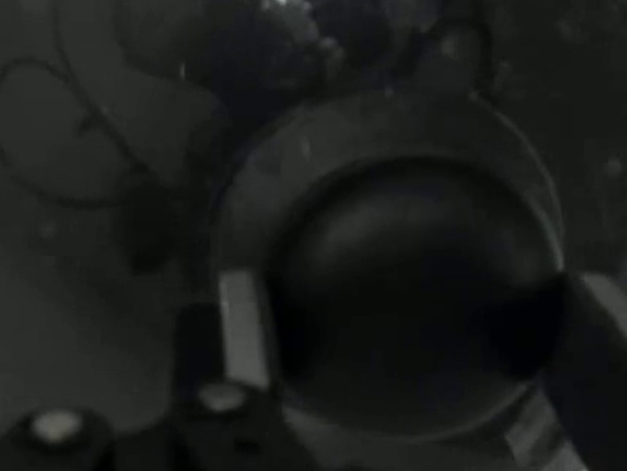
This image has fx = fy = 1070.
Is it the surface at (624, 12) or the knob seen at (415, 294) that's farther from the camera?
The farther one is the surface at (624, 12).

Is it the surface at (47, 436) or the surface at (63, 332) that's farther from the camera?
The farther one is the surface at (63, 332).

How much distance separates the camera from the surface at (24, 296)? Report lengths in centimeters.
It's 21.6 centimetres away.

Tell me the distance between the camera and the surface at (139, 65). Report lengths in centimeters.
About 20.8 centimetres.

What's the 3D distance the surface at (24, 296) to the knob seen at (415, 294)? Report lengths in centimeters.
Close to 9.2 centimetres.

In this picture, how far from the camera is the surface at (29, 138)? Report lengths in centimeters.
Maybe 20.9 centimetres.

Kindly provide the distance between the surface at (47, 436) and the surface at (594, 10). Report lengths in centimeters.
Just about 15.2 centimetres.

